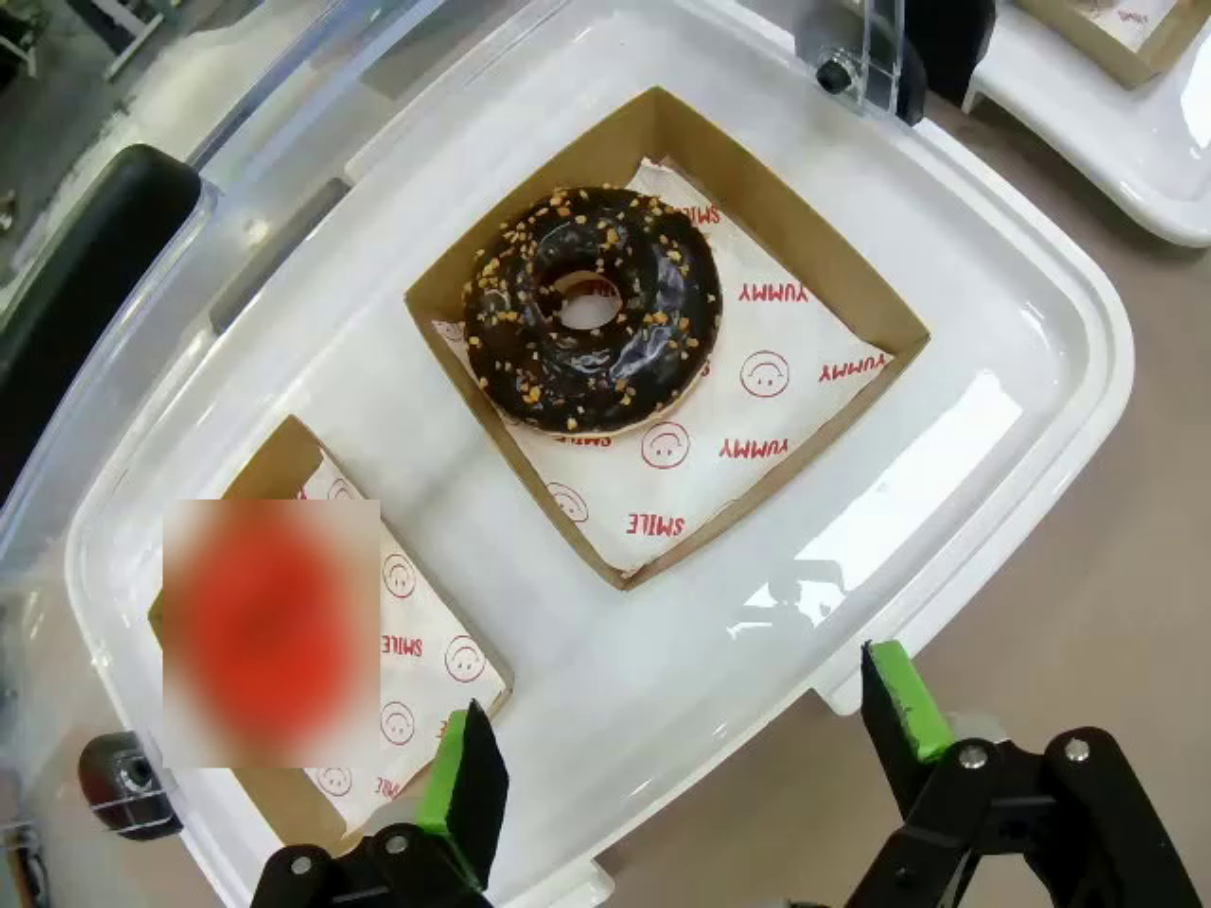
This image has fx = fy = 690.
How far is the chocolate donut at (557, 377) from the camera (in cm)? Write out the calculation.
Actual size ≈ 8.7 cm
Edge pixels: (466, 309), (719, 309)
Apparent size = 719 - 466 = 253 px
Depth = focal length · actual size / apparent size = 690 · 8.7 / 253 = 23.7 cm
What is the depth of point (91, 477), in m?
0.299
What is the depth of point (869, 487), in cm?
22.4
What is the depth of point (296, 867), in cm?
8.1
